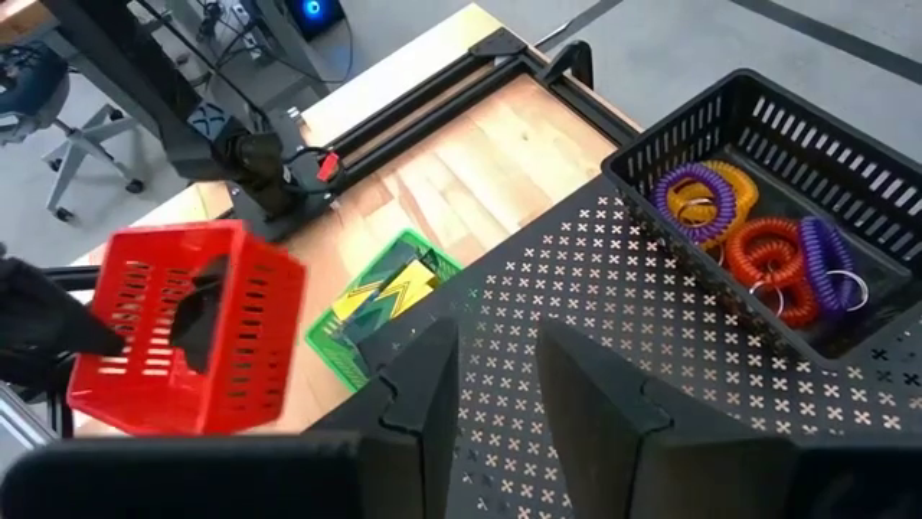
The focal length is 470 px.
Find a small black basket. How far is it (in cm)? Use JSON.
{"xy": [827, 173], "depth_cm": 26.8}
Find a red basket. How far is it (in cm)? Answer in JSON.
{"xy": [136, 389], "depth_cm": 29.5}
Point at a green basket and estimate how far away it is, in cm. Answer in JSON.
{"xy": [337, 353], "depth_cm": 44.6}
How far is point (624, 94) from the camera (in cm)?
159.0
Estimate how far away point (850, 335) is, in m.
0.240
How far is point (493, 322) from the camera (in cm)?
30.6
